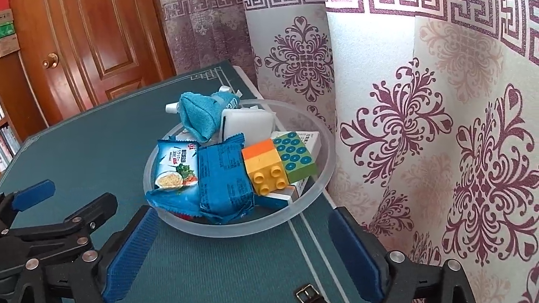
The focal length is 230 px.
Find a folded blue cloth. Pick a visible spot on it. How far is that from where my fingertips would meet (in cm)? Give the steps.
Where the fingertips would meet: at (244, 206), depth ≈ 12.9 cm
Folded blue cloth: at (201, 114), depth ≈ 24.9 cm
Ahead = object depth − fingertip depth = 24.9 − 12.9 = 12.0 cm
Right of the fingertips ≈ -4.7 cm
Down from the fingertips ≈ -6.7 cm
Distance = √(ahead² + right² + down²) = √(12.0² + (-4.7)² + (-6.7)²) = 14.5 cm
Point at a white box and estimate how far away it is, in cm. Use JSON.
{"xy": [248, 122], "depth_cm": 25.3}
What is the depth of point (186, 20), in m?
0.537
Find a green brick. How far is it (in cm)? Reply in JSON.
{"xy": [296, 157], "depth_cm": 21.2}
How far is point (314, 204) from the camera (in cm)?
22.3
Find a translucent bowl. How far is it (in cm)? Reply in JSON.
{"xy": [317, 189], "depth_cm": 19.5}
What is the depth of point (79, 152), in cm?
39.8
